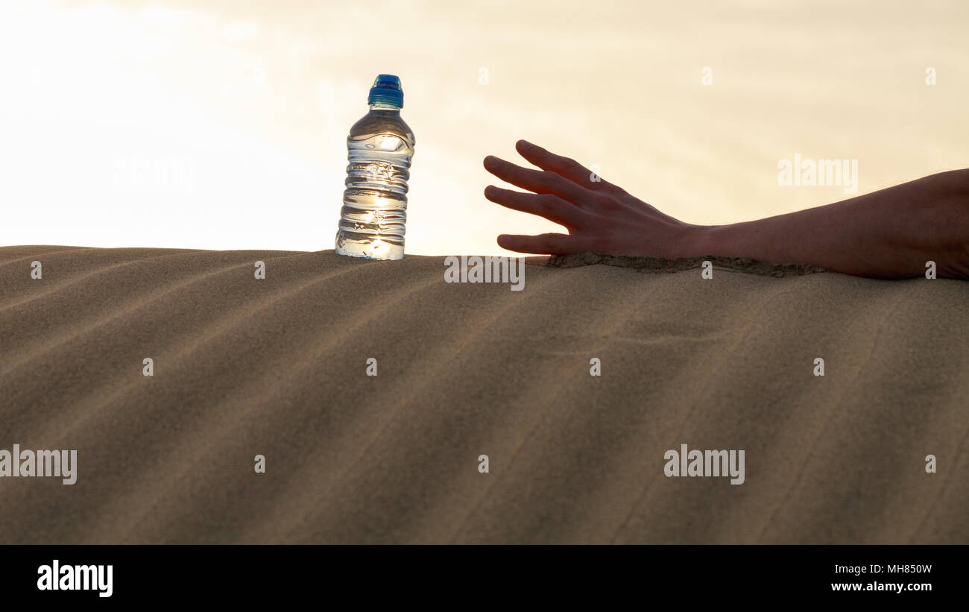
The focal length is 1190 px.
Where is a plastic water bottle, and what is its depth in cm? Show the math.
Position in the image: (377, 177)
Opposite edges: (369, 259), (388, 74)
Span in the image = √((388 - 369)² + (259 - 74)²) = 186 px
Physical span ≈ 18.5 cm
Depth = focal length × physical span / span in the image = 1190 × 18.5 / 186 = 118.4 cm
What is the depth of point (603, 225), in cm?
108.6
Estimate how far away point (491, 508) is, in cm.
73.2
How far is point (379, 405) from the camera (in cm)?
80.2
